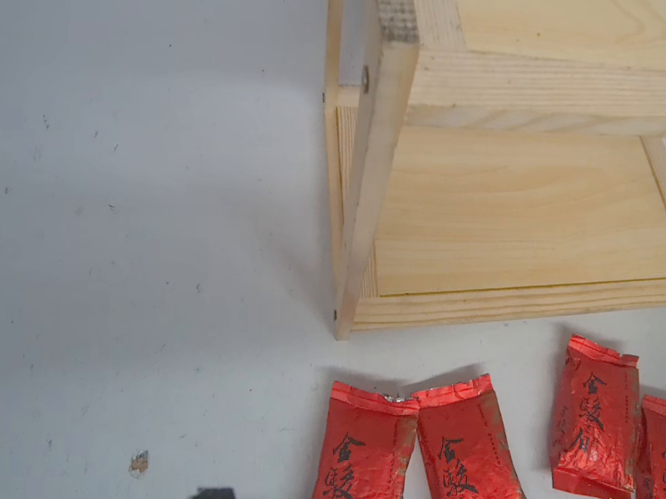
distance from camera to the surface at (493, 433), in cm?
27.1 centimetres
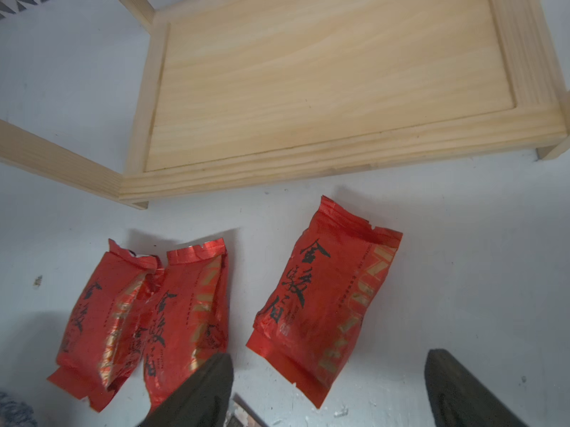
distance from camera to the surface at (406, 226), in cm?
14.5 centimetres
